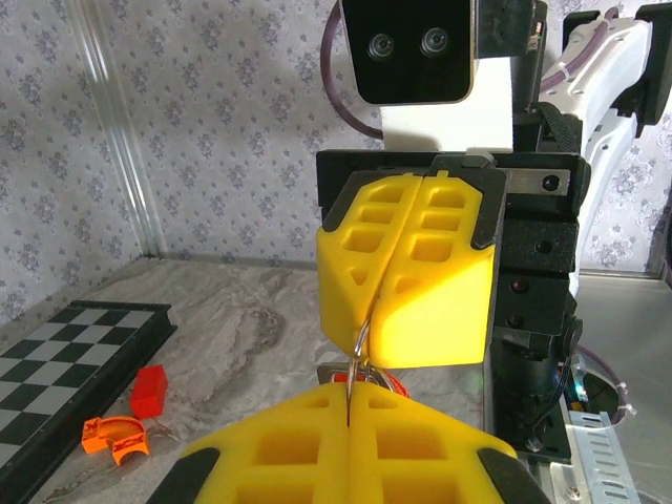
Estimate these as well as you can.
[request] How far is the chessboard at 70,368 located from the red block at 148,394 in inches? No need to be exact.
[reply] 5 inches.
